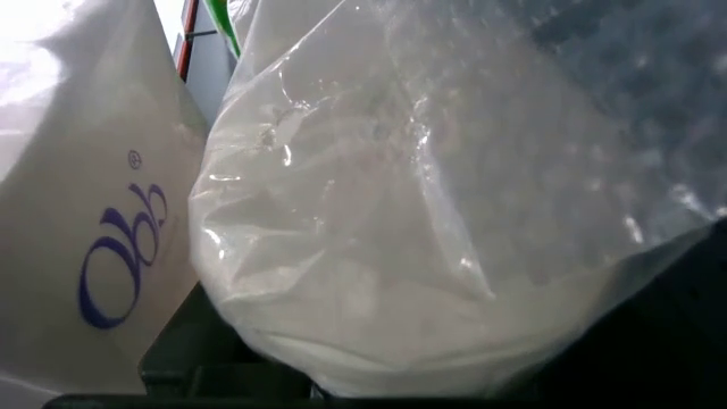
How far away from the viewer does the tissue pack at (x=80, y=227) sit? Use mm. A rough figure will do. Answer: Roughly 98 mm
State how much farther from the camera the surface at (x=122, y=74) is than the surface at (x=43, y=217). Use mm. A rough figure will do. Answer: Roughly 32 mm
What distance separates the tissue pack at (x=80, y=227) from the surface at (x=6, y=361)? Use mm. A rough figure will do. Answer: Roughly 34 mm
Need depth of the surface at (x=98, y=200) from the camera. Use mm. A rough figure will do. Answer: Roughly 105 mm
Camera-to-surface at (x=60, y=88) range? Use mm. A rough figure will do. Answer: Roughly 99 mm
